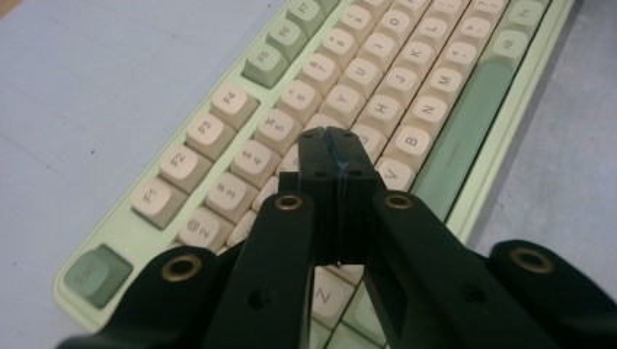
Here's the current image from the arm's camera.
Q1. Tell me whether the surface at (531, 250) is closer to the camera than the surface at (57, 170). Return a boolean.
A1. true

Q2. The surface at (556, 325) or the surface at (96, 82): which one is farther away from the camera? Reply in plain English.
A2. The surface at (96, 82) lies farther out.

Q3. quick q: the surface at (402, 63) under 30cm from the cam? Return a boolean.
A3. true

